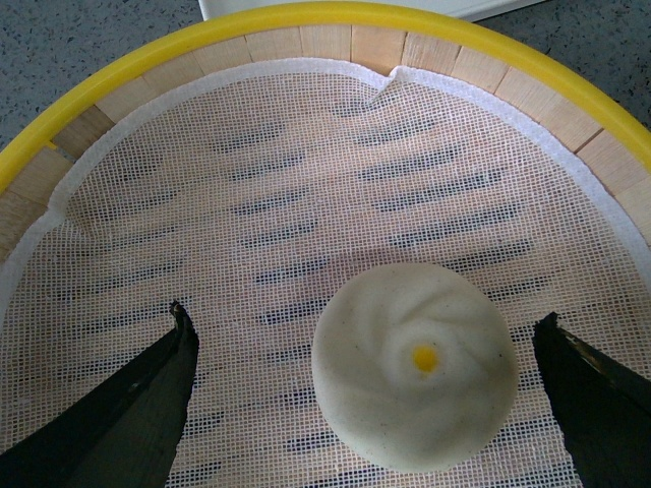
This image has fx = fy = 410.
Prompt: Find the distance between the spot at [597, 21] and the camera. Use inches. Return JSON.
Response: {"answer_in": 7.2}

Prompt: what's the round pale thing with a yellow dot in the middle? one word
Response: bun

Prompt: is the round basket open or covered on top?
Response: open, no lid

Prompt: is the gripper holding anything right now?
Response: no, nothing

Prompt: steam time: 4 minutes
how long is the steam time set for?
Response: The steam time is 4 minutes.

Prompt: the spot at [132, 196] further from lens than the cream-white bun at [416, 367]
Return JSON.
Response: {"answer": true}

